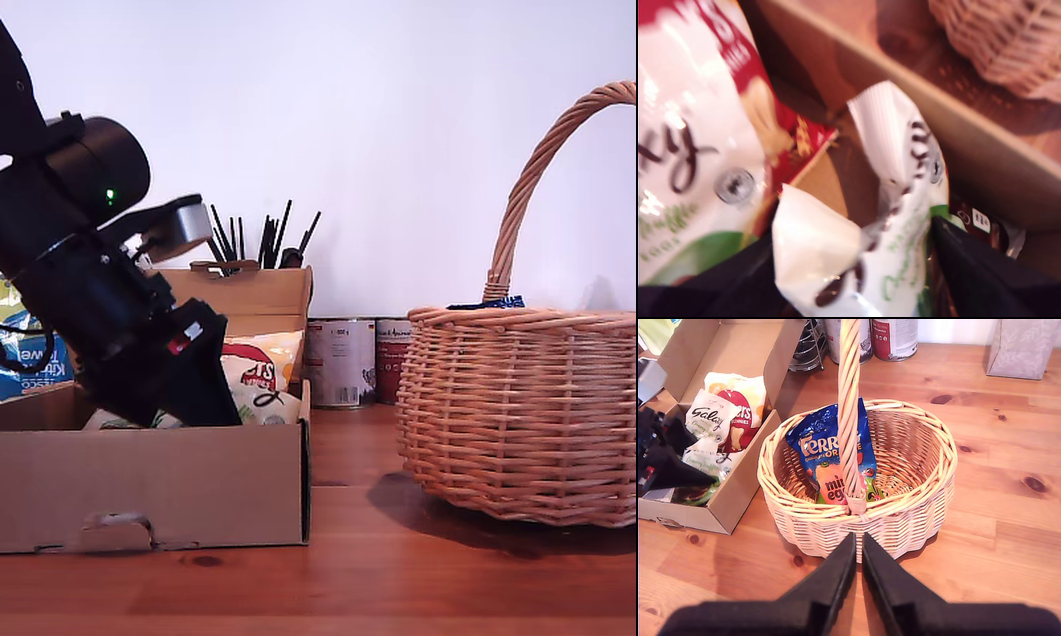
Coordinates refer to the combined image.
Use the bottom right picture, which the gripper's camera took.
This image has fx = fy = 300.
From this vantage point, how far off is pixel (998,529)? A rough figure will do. Roughly 370 millimeters
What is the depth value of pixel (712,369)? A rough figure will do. Roughly 560 millimeters
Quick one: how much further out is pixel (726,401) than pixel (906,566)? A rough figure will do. Roughly 118 millimeters
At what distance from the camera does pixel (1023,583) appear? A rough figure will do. Roughly 325 millimeters
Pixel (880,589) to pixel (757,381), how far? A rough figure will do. Roughly 459 millimeters
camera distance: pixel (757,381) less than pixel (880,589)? No
